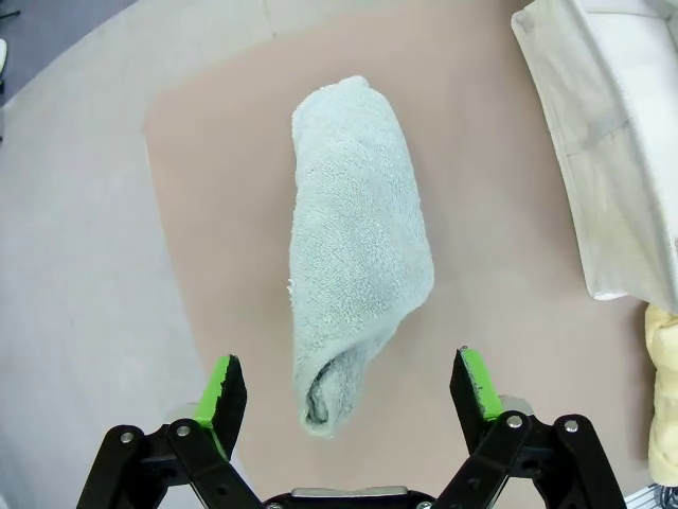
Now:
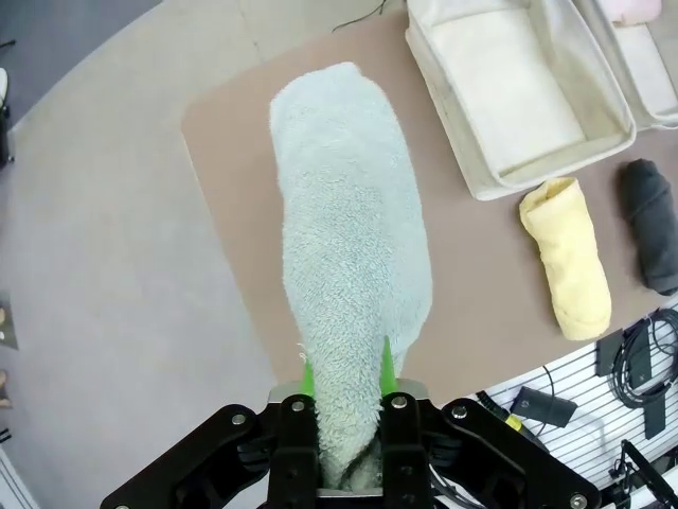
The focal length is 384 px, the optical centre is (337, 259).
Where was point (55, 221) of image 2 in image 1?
[36, 212]
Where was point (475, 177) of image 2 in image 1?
[609, 270]
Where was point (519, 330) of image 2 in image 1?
hidden
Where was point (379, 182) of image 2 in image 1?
moved
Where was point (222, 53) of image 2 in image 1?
[236, 41]
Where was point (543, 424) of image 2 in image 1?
out of view
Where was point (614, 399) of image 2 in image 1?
[656, 504]
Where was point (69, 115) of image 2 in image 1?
[62, 96]
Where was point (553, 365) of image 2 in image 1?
hidden
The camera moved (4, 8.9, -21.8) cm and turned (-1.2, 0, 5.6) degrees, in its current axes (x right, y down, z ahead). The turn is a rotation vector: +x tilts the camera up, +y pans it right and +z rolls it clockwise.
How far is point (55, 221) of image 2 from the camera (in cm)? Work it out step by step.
In image 1: (36, 212)
Lens distortion: too large to triangulate
Depth by eye ≈ 164.1 cm
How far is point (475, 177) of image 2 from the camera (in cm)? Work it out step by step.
In image 1: (609, 270)
Lens distortion: too large to triangulate
Depth by eye ≈ 47.4 cm
